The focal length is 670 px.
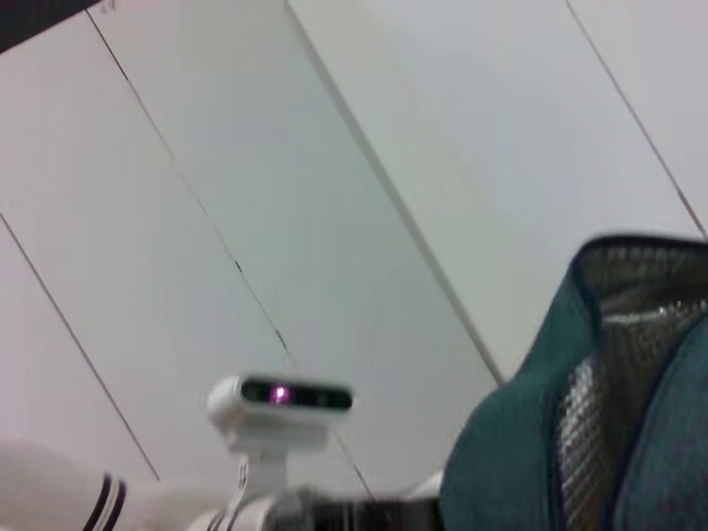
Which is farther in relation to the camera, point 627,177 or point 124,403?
point 124,403

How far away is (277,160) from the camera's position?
4.892 ft

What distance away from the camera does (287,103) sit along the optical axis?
4.897ft

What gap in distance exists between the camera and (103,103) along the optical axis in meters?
1.442

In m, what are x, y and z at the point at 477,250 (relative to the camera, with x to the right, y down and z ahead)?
(0.208, -0.031, 1.202)

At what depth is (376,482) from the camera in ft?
5.003

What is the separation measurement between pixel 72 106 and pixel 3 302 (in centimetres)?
43.5

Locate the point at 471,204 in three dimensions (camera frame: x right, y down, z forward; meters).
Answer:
(0.184, -0.106, 1.116)

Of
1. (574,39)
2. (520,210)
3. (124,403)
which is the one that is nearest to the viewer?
(574,39)

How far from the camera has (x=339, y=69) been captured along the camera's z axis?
4.394ft

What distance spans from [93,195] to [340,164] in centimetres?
53.2

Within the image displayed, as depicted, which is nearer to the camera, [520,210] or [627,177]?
[627,177]

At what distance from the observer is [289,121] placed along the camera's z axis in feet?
4.899

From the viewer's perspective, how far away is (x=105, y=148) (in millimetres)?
1440

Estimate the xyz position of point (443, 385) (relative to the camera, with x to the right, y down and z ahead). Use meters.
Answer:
(0.187, 0.271, 1.537)

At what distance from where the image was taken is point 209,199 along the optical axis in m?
1.473

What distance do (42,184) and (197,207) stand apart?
12.47 inches

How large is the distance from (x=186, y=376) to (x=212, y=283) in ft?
0.689

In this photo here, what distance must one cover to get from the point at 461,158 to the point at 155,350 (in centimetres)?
80.4

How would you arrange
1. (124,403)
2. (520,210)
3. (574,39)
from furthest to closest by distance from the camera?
(124,403) → (520,210) → (574,39)

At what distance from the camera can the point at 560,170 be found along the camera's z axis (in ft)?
2.727

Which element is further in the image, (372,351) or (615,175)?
(372,351)

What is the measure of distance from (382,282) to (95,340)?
0.629 meters
